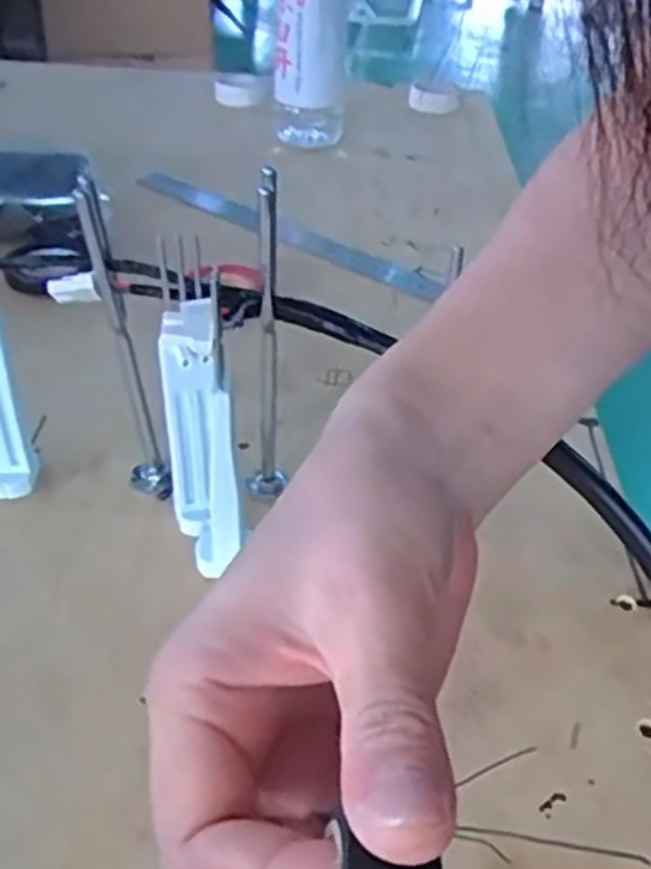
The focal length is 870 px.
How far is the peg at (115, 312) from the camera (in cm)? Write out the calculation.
Edge pixels: (89, 177), (154, 496)
True size ≈ 14.5 cm
Apparent size = √((154 - 89)² + (496 - 177)²) = 326 px
Distance = focal length × true size / apparent size = 870 × 14.5 / 326 = 38.7 cm
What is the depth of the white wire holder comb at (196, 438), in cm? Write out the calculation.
Edge pixels: (186, 299), (214, 579)
True size ≈ 11.9 cm
Apparent size = √((214 - 186)² + (579 - 299)²) = 281 px
Distance = focal length × true size / apparent size = 870 × 11.9 / 281 = 36.8 cm
